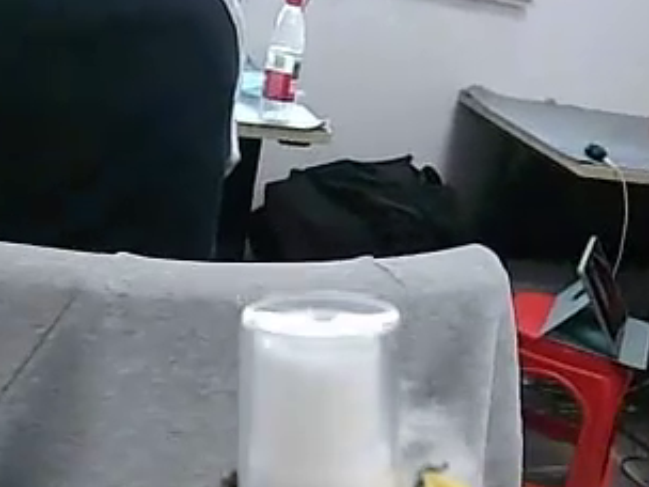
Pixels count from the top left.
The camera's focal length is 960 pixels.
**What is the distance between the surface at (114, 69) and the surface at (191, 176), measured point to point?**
13.2 centimeters.

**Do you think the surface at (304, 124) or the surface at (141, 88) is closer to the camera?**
The surface at (141, 88).

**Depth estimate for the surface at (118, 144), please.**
90.2 centimeters.

